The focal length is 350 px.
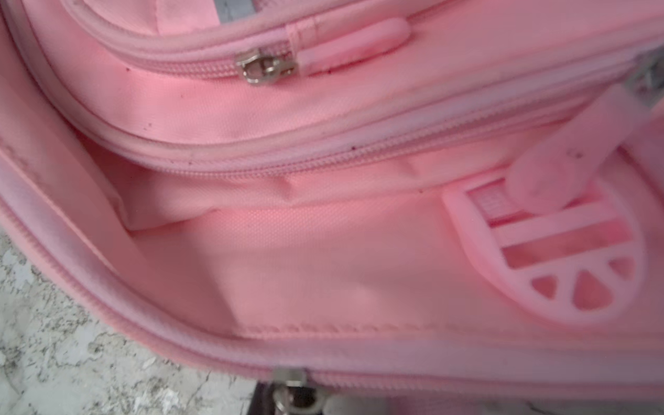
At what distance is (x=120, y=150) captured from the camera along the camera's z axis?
101 mm

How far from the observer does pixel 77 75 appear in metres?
0.103

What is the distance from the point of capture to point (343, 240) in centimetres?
10.2

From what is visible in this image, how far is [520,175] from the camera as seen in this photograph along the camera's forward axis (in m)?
0.095

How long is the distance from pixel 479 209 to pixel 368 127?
0.036 m

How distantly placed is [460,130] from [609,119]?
32mm

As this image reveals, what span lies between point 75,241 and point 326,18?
0.082m

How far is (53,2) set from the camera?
105mm

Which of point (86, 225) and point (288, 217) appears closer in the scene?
point (86, 225)

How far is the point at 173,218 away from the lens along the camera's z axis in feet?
0.349

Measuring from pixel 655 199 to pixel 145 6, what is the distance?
0.144m

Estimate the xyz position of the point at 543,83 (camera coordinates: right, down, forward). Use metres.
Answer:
(0.049, -0.027, 0.089)

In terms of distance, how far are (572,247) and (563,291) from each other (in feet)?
0.038

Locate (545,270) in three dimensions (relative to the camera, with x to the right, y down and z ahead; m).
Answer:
(0.049, 0.014, 0.089)

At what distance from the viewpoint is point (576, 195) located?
0.094m

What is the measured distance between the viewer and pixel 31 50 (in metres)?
0.103

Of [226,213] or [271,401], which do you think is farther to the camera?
[226,213]

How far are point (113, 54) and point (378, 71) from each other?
8.1 centimetres

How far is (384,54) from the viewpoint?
96 millimetres

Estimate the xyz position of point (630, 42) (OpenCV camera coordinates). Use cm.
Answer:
(6.6, -3.5, 8.8)
